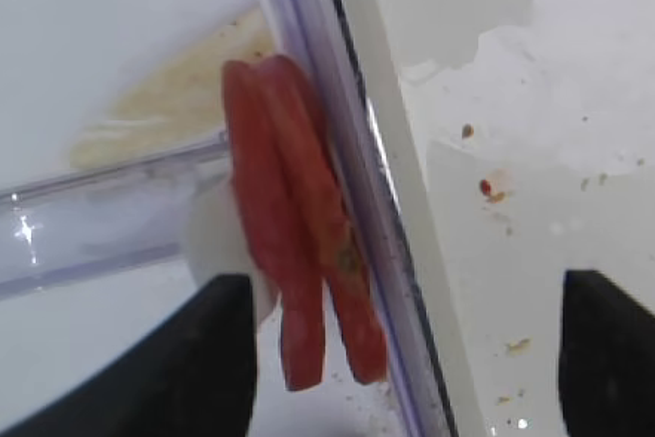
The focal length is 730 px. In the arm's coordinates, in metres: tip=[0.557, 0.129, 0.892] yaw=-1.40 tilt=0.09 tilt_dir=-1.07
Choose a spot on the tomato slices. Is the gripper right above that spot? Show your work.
Tomato slices: at (299, 237)
Spot straight below the gripper: (374, 131)
Error right in the image ≈ -0.022 m
Error up in the image ≈ -0.015 m
Image right, in the arm's axes = (cos(yaw), sin(yaw)) = (cos(-1.40), sin(-1.40)) = (0.170, -0.985)
Image up, in the arm's axes = (-sin(yaw), cos(yaw)) = (0.985, 0.170)
Move = error right × image right + error up × image up = -0.022 × (0.170, -0.985) + (-0.015) × (0.985, 0.170) = (-0.019, 0.019) m
New position = tip + move = (0.557, 0.129) + (-0.019, 0.019) = (0.538, 0.148) m
Length of the move = √((-0.019)² + 0.019²) = 0.027 m
Lined up (within 0.02 m)? 0.027 ≥ 0.02, so no
